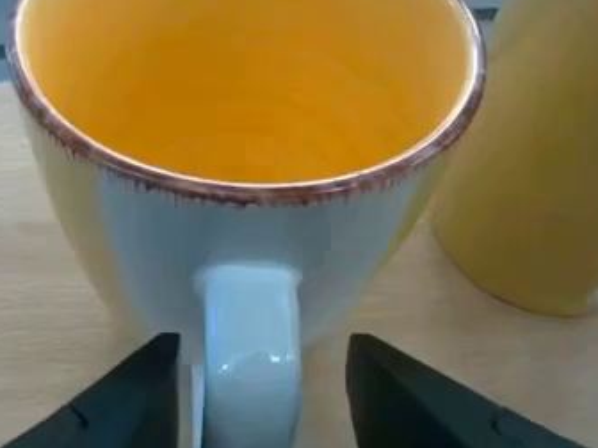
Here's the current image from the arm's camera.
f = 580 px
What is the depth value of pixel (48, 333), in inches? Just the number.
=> 6.9
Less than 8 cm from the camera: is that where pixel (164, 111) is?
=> No.
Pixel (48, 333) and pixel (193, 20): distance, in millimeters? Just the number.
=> 108
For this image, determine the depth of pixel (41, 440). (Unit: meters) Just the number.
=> 0.061
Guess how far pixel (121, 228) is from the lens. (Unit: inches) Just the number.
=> 3.5
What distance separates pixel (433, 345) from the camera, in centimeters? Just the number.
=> 19.5
